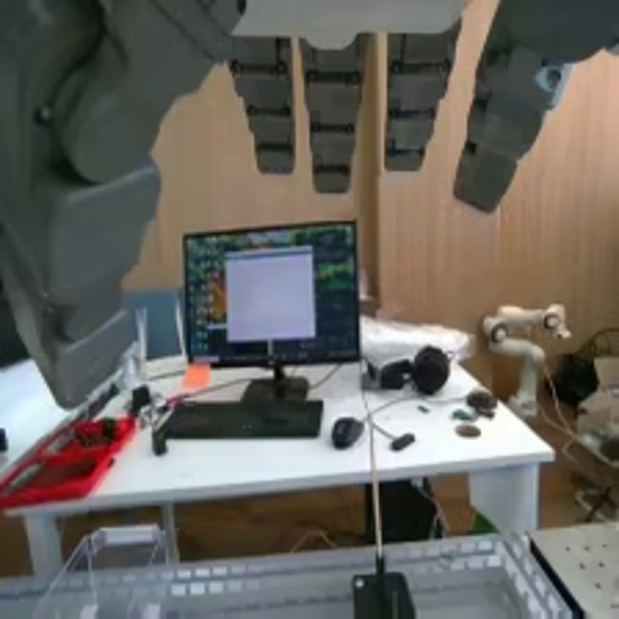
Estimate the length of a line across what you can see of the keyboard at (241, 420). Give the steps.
True span ≈ 43.4 cm
Edge pixels: (167, 420), (319, 420)
Apparent span = 319 − 167 = 152 px
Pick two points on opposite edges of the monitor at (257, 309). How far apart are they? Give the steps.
True span ≈ 54.6 cm
Edge pixels: (186, 309), (357, 309)
Apparent span = 357 − 186 = 171 px
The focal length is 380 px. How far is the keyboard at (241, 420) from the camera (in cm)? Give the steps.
Depth = focal length × true span ÷ apparent span = 380 × 43.4 ÷ 152 = 108.5 cm
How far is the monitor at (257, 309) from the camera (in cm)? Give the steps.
Depth = focal length × true span ÷ apparent span = 380 × 54.6 ÷ 171 = 121.3 cm
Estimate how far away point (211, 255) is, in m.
1.205
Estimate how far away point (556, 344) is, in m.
2.890
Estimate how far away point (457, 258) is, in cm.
269.4
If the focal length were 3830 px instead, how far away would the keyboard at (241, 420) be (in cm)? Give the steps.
Depth = focal length × true span ÷ apparent span = 3830 × 43.4 ÷ 152 = 1093.6 cm
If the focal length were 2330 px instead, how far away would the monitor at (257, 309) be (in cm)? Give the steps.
Depth = focal length × true span ÷ apparent span = 2330 × 54.6 ÷ 171 = 744.0 cm
